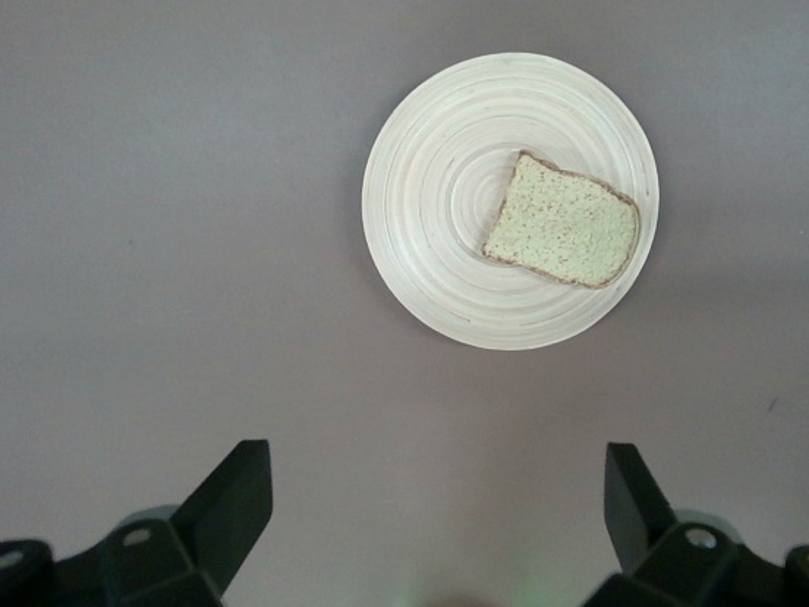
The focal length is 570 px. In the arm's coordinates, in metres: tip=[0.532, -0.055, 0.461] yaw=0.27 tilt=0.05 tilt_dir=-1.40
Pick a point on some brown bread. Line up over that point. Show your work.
Brown bread: at (563, 222)
Going straight down, the gripper lands at: (466, 261)
Error right in the picture: about 0.101 m
Error up in the picture: about 0.042 m
Picture right, in the arm's axes = (cos(yaw), sin(yaw)) = (cos(0.27), sin(0.27)) = (0.964, 0.267)
Picture up, in the arm's axes = (-sin(yaw), cos(yaw)) = (-0.267, 0.964)
Move = error right * picture right + error up * picture up = 0.101 * (0.964, 0.267) + 0.042 * (-0.267, 0.964) = (0.086, 0.067) m
New position = tip + move = (0.532, -0.055) + (0.086, 0.067) = (0.618, 0.012) m
Distance to move = sqrt(0.086^2 + 0.067^2) = 0.109 m
Lined up to begin with (within 0.02 m)? 0.109 >= 0.02, so no
